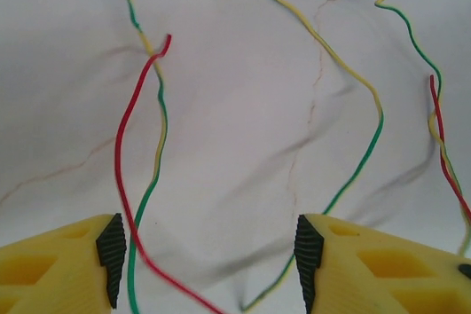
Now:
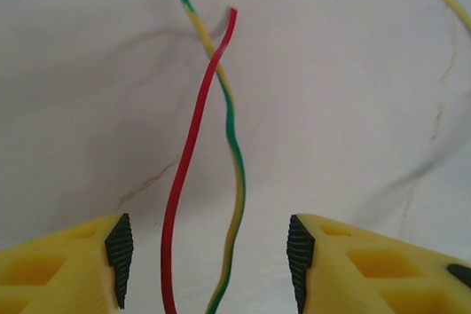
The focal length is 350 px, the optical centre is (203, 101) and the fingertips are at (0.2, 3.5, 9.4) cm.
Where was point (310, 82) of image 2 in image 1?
[220, 83]
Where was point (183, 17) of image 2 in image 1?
[135, 38]
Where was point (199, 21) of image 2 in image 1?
[146, 39]
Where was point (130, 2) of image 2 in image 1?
[102, 27]
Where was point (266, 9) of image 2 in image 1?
[191, 36]
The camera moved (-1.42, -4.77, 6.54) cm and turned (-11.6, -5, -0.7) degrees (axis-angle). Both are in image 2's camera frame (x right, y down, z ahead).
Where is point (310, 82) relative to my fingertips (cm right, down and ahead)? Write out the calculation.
Match in image 1: (220, 83)
Lens distortion: small
Corrected for the turn = (220, 83) rotated by (11.6, 5, 0.7) degrees = (253, 10)
Disparity in y = 10 - 82 = -72 px
Pixels from centre = 10 - 101 = -91 px
Depth = (focal length · move down - pixels from centre · move ahead) / disparity = (350 · (-4.77) - (-91) · 6.54) / (-72) = (-1669.5 - (-595.14)) / (-72) = -1074.36 / (-72) = 14.9 cm
Right of the camera = (x - centre x) · depth / focal length = (310 - 203) · 14.9 / 350 = 4.6 cm
Down from the camera = (y - centre y) · depth / focal length = (82 - 101) · 14.9 / 350 = -0.8 cm
Offset = (right, down, depth) - fingertips = (4.6, -0.8, 14.9) - (0.2, 3.5, 9.4) = (4.4, -4.3, 5.5) cm
Would closing now pinch that exact spot? no
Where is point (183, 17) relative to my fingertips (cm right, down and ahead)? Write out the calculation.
Match in image 1: (135, 38)
Lens distortion: small
Corrected for the turn = (135, 38) rotated by (11.6, 5, 0.7) degrees = (165, -38)
Disparity in y = -38 - 17 = -55 px
Pixels from centre = -38 - 101 = -139 px
Depth = (focal length · move down - pixels from centre · move ahead) / disparity = (350 · (-4.77) - (-139) · 6.54) / (-55) = (-1669.5 - (-909.06)) / (-55) = -760.44 / (-55) = 13.8 cm
Right of the camera = (x - centre x) · depth / focal length = (183 - 203) · 13.8 / 350 = -0.8 cm
Down from the camera = (y - centre y) · depth / focal length = (17 - 101) · 13.8 / 350 = -3.3 cm
Offset = (right, down, depth) - fingertips = (-0.8, -3.3, 13.8) - (0.2, 3.5, 9.4) = (-1.0, -6.8, 4.4) cm
Would closing now pinch that exact spot? no
